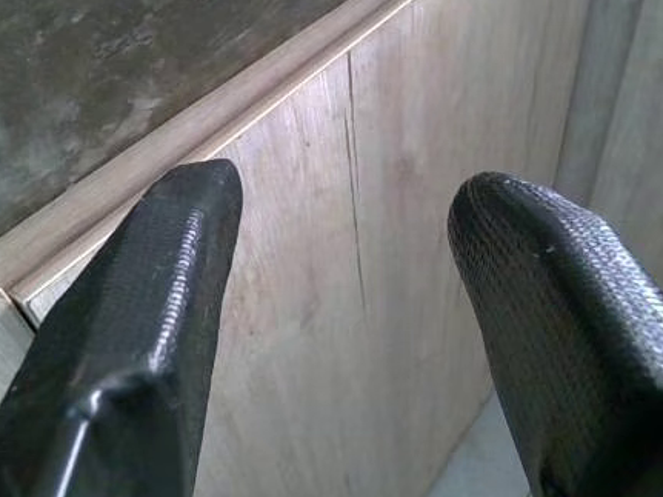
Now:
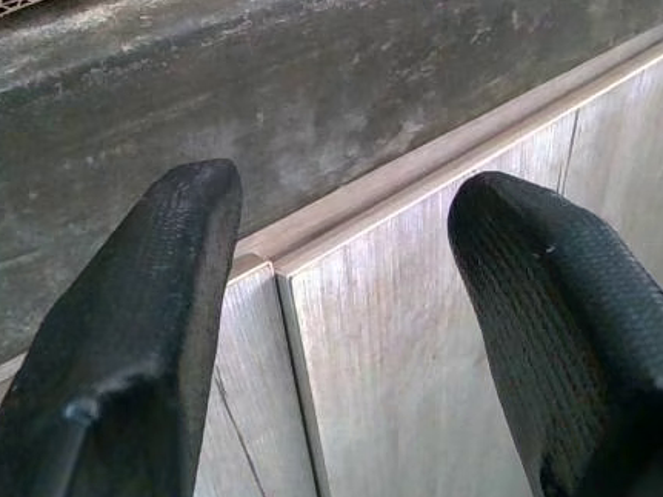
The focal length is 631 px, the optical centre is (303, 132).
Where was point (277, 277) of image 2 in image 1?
[19, 305]
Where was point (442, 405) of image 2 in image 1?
[274, 375]
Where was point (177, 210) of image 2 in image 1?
on the gripper
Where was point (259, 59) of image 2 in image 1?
out of view
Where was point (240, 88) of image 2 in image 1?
out of view
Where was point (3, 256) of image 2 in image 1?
out of view
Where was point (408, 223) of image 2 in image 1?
hidden
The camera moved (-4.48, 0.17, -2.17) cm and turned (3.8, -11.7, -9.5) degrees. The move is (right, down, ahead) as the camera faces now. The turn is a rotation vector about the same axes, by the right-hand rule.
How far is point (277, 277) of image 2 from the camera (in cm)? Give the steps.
Same point in image 1: (19, 305)
Lens distortion: small
Without the rotation = (19, 305) rotated by (-3.8, 11.7, 9.5) degrees = (133, 300)
Shift in x = 133 - 277 = -144 px
Pixels from centre = 133 - 303 = -170 px
Depth = (focal length · move right - pixels from centre · move ahead) / shift = (631 · (-4.48) - (-170) · (-2.17)) / (-144) = (-2826.88 - 368.9) / (-144) = -3195.78 / (-144) = 22.2 cm
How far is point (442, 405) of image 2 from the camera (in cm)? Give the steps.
Same point in image 1: (274, 375)
Lens distortion: small
Without the rotation = (274, 375) rotated by (-3.8, 11.7, 9.5) degrees = (359, 428)
Shift in x = 359 - 442 = -83 px
Pixels from centre = 359 - 303 = 56 px
Depth = (focal length · move right - pixels from centre · move ahead) / shift = (631 · (-4.48) - 56 · (-2.17)) / (-83) = (-2826.88 - (-121.52)) / (-83) = -2705.36 / (-83) = 32.6 cm
